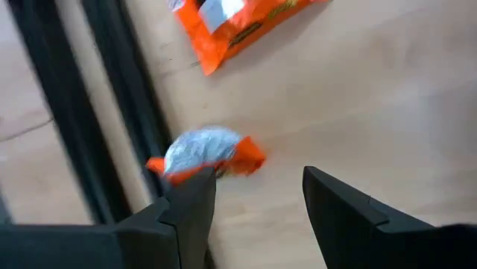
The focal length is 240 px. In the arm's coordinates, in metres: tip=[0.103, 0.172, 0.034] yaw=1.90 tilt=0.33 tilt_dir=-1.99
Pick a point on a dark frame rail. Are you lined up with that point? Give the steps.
Dark frame rail: at (127, 104)
Where the gripper would land: (274, 157)
Error right in the picture ≈ -0.095 m
Error up in the picture ≈ 0.034 m
Picture right, in the arm's axes = (cos(yaw), sin(yaw)) = (cos(1.90), sin(1.90)) = (-0.323, 0.946)
Picture up, in the arm's axes = (-sin(yaw), cos(yaw)) = (-0.946, -0.323)
Move = error right × picture right + error up × picture up = -0.095 × (-0.323, 0.946) + 0.034 × (-0.946, -0.323) = (-0.001, -0.101) m
Goal = tip + move = (0.103, 0.172) + (-0.001, -0.101) = (0.102, 0.071) m
Length of the move = √((-0.001)² + (-0.101)²) = 0.101 m
Lined up (within 0.02 m)? 0.101 ≥ 0.02, so no
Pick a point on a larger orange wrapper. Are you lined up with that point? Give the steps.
Larger orange wrapper: at (238, 19)
Where the gripper would land: (274, 157)
Error right in the picture ≈ -0.018 m
Error up in the picture ≈ 0.080 m
Picture right, in the arm's axes = (cos(yaw), sin(yaw)) = (cos(1.90), sin(1.90)) = (-0.323, 0.946)
Picture up, in the arm's axes = (-sin(yaw), cos(yaw)) = (-0.946, -0.323)
Move = error right × picture right + error up × picture up = -0.018 × (-0.323, 0.946) + 0.080 × (-0.946, -0.323) = (-0.070, -0.043) m
Goal = tip + move = (0.103, 0.172) + (-0.070, -0.043) = (0.033, 0.129) m
Length of the move = √((-0.070)² + (-0.043)²) = 0.082 m
Lined up (within 0.02 m)? 0.082 ≥ 0.02, so no
